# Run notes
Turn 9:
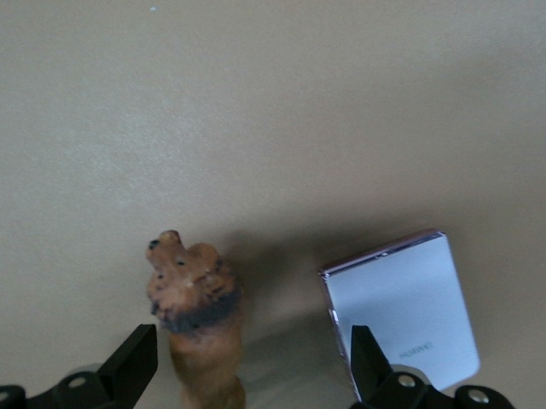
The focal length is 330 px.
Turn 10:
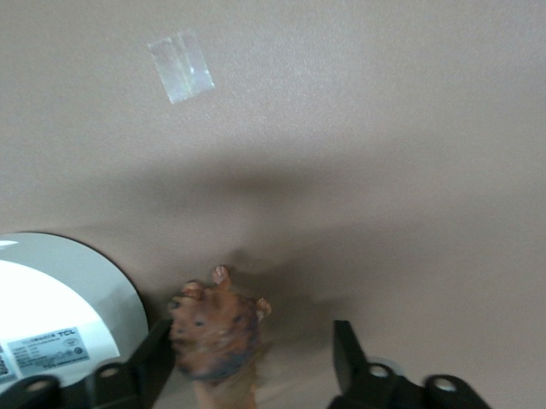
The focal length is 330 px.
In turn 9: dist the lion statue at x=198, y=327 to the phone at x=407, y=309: 4.5 in
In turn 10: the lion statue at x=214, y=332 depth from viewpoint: 4.7 in
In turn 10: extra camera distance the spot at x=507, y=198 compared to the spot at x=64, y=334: 1.3 in
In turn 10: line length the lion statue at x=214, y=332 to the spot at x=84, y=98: 5.1 in
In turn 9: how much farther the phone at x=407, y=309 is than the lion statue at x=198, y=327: 2.1 in
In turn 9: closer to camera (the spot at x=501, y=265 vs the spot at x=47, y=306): the spot at x=47, y=306
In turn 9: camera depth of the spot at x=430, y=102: 7.5 in
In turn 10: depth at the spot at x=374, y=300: 7.8 in
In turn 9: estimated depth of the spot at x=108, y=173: 6.8 in
